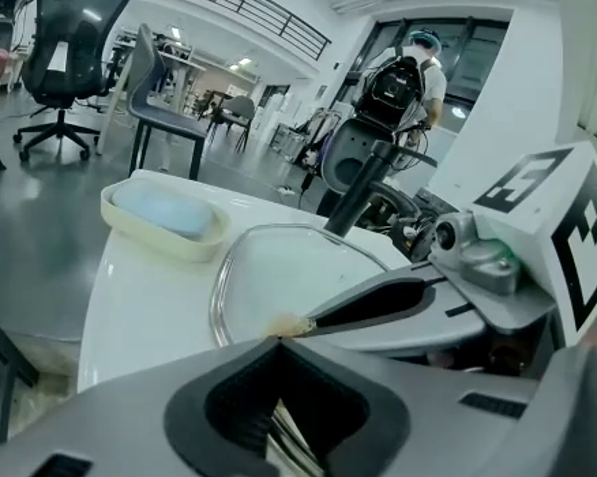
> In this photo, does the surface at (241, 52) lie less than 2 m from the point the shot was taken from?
No.
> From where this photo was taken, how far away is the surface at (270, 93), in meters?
About 4.08 m.
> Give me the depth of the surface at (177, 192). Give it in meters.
About 0.17 m.
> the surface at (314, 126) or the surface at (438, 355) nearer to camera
The surface at (438, 355).
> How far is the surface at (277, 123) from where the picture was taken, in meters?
About 4.09 m.
